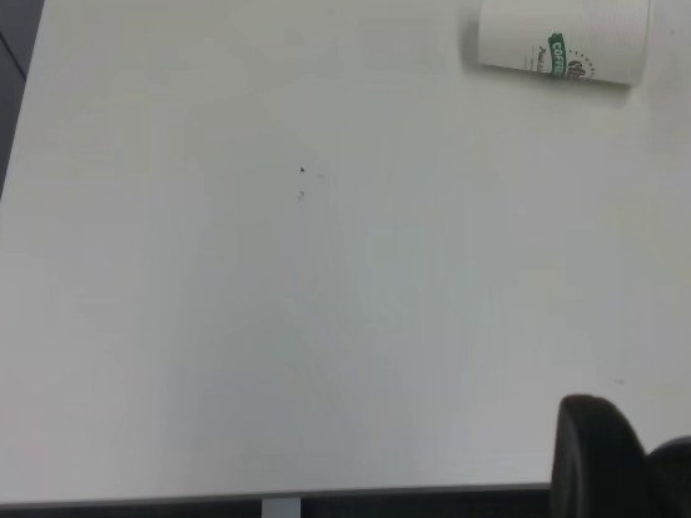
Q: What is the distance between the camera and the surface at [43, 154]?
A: Approximately 561 mm.
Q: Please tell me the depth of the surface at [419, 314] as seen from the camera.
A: Approximately 492 mm.
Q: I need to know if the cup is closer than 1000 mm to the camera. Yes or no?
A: Yes.
